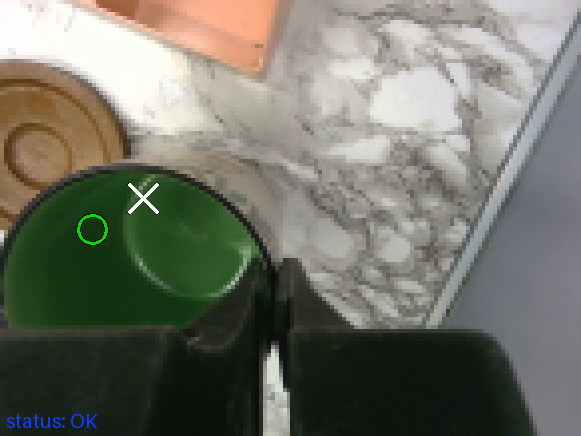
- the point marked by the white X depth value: 7 in
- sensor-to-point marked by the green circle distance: 6 in
